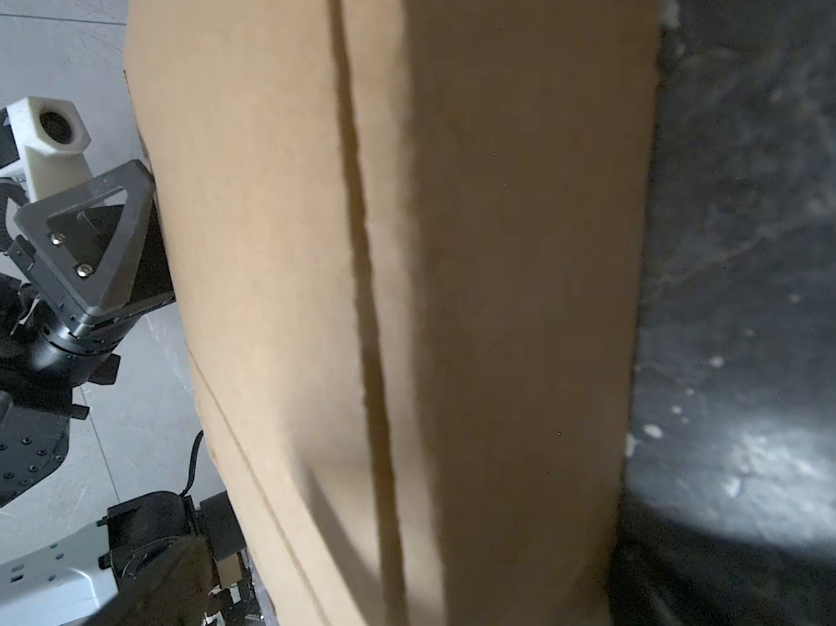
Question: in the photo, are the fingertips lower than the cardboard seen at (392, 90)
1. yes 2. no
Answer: 1. yes

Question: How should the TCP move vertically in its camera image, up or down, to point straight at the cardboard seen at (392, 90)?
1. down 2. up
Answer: 2. up

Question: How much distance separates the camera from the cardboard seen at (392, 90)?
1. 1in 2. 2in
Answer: 2. 2in

